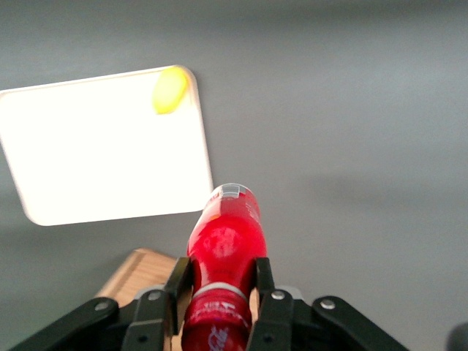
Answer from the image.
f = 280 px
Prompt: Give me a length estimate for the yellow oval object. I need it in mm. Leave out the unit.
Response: 83

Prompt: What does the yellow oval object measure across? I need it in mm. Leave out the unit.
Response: 46

